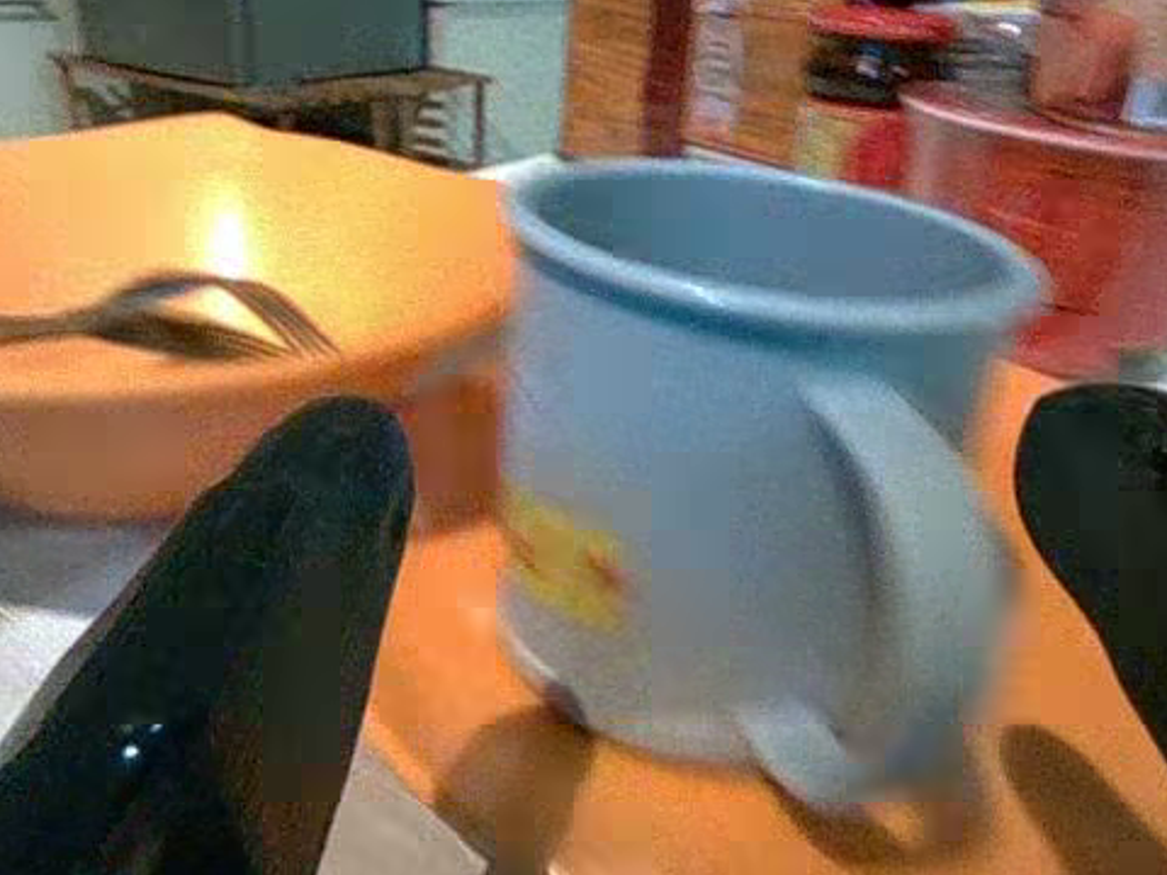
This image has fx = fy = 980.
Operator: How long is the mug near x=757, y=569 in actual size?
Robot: 10.3 cm
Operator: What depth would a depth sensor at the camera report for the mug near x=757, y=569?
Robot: 13.2 cm
